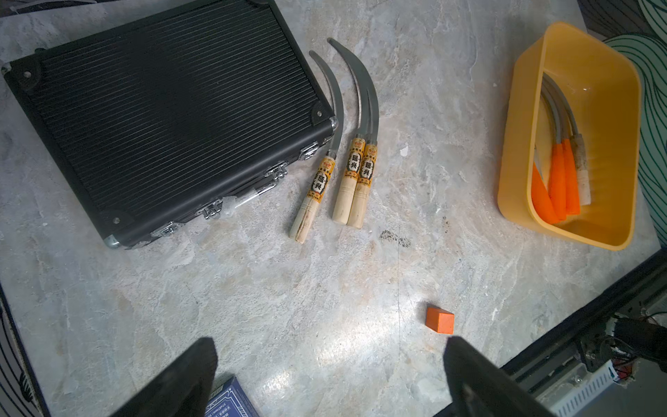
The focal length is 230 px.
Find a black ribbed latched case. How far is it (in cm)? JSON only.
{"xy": [167, 107], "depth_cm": 26.6}
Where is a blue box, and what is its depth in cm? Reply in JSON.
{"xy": [228, 403], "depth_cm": 29.8}
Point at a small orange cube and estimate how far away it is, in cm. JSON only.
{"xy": [438, 317], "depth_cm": 36.6}
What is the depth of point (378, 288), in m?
0.375
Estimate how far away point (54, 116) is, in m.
0.240
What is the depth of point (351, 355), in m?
0.357
